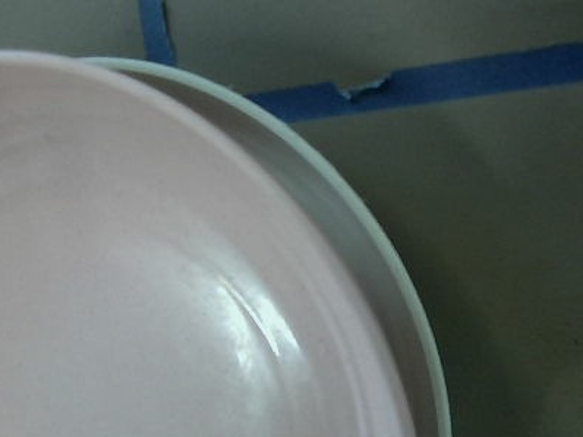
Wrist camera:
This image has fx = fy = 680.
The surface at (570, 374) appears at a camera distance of 173 mm.
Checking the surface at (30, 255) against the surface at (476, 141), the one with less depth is the surface at (476, 141).
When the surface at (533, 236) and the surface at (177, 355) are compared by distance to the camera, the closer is the surface at (533, 236).
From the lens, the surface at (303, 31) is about 193 mm away.
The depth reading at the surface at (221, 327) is 196 mm.
